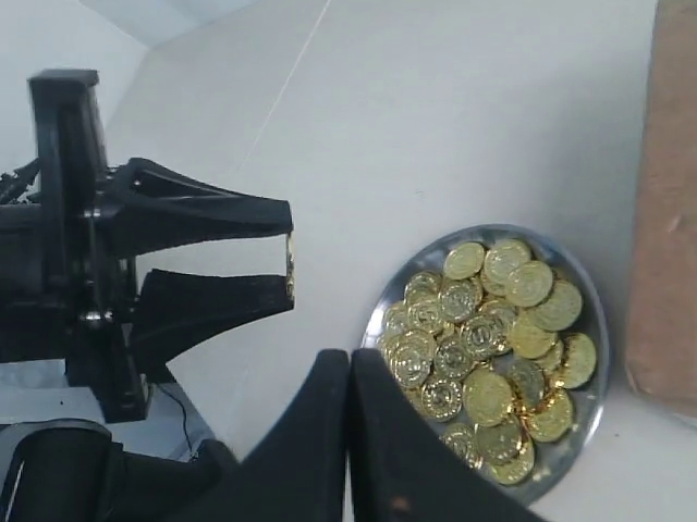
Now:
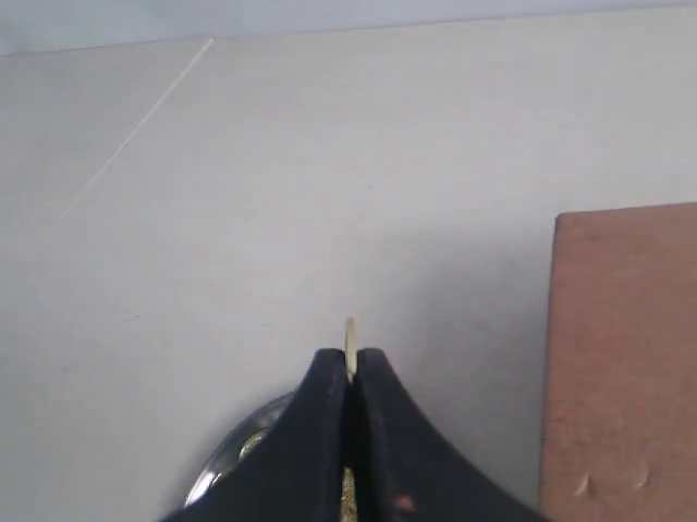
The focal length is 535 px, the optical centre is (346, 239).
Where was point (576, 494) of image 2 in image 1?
[669, 230]
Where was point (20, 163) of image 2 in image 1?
[220, 102]
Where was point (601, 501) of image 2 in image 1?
[690, 232]
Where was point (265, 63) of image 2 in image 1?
out of view
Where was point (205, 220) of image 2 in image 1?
[364, 111]
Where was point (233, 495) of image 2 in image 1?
on the gripper
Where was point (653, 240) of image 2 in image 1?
out of view
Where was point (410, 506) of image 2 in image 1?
on the gripper
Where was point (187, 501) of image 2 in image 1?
[367, 327]
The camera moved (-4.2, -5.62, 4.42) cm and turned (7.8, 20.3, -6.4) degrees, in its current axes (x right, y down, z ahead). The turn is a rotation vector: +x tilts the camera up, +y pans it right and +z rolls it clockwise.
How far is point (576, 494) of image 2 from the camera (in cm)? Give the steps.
Same point in image 1: (669, 230)
Lens distortion: small
With the camera's turn undone = (669, 230) rotated by (-7.8, -20.3, 6.4) degrees = (446, 322)
Shift in y = 322 − 494 = -172 px
Pixels from centre = 322 − 239 = 83 px
Depth = (focal length × move down − pixels from centre × move ahead) ÷ shift = (535 × (-5.62) − 83 × 4.42) ÷ (-172) = (-3006.7 − 366.86) ÷ (-172) = -3373.56 ÷ (-172) = 19.6 cm
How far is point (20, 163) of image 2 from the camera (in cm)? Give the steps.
Same point in image 1: (220, 102)
Lens distortion: small
With the camera's turn undone = (220, 102) rotated by (-7.8, -20.3, 6.4) degrees = (15, 136)
Shift in y = 136 − 163 = -27 px
Pixels from centre = 136 − 239 = -103 px
Depth = (focal length × move down − pixels from centre × move ahead) ÷ shift = (535 × (-5.62) − (-103) × 4.42) ÷ (-27) = (-3006.7 − (-455.26)) ÷ (-27) = -2551.44 ÷ (-27) = 94.5 cm
